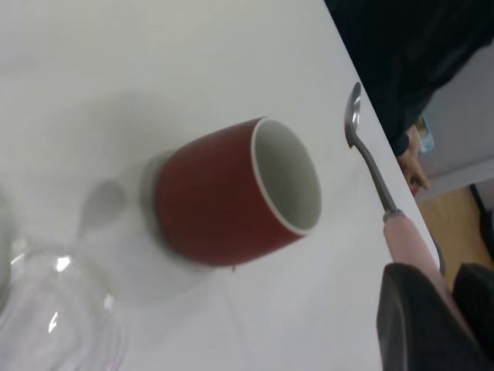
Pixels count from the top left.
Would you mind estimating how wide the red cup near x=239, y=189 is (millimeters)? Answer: 109 millimeters
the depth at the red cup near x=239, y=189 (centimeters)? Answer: Maybe 26.4 centimeters.
